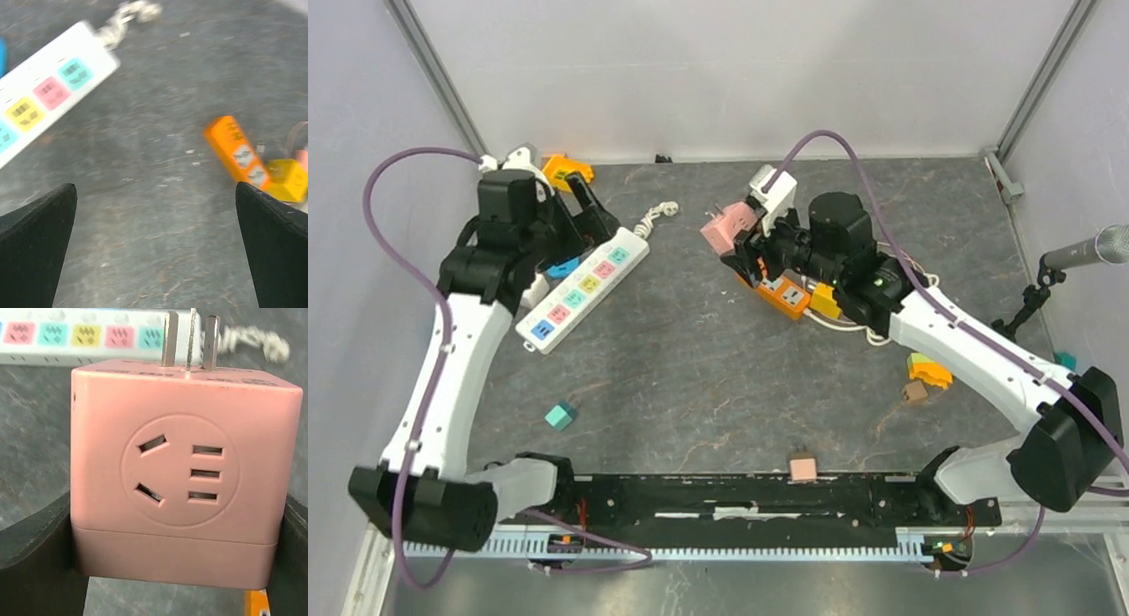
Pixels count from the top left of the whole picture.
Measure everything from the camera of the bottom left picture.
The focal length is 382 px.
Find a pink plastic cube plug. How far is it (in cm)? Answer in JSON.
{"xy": [183, 459], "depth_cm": 9.7}
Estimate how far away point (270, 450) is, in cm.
9.6
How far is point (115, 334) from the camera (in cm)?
48.1
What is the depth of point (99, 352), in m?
0.467
